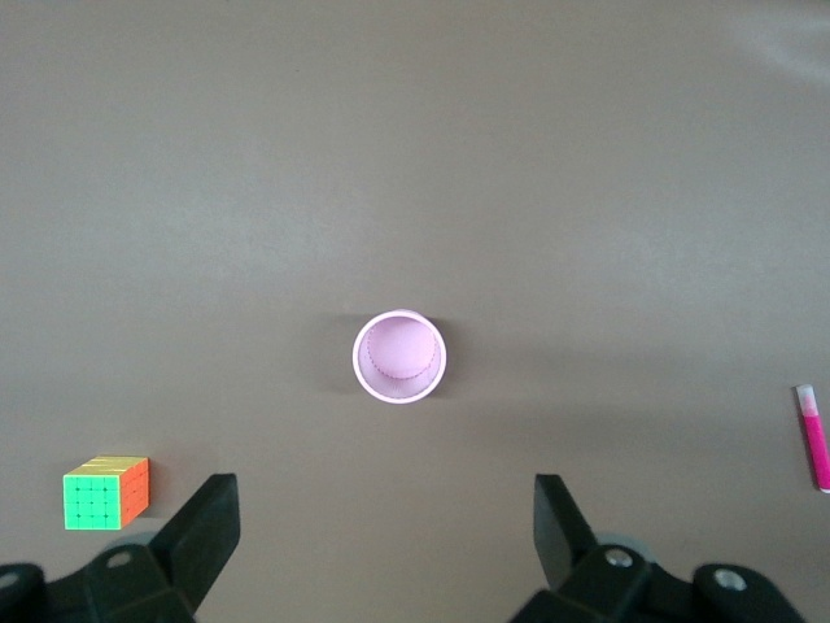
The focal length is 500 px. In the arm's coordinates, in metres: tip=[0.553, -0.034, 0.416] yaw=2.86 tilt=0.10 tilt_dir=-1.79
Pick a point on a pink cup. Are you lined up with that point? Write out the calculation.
Pink cup: pixel (398, 357)
Going straight down, the gripper lands at: (412, 375)
Offset right in the image ≈ -0.016 m
Offset up in the image ≈ 0.020 m
Image right, in the arm's axes = (cos(yaw), sin(yaw)) = (cos(2.86), sin(2.86)) = (-0.961, 0.278)
Image up, in the arm's axes = (-sin(yaw), cos(yaw)) = (-0.278, -0.961)
Move = offset right × image right + offset up × image up = -0.016 × (-0.961, 0.278) + 0.020 × (-0.278, -0.961) = (0.010, -0.024) m
Target = tip + move = (0.553, -0.034) + (0.010, -0.024) = (0.563, -0.058) m
Length of the move = √(0.010² + (-0.024)²) = 0.026 m
Lined up (within 0.02 m)? 0.026 ≥ 0.02, so no
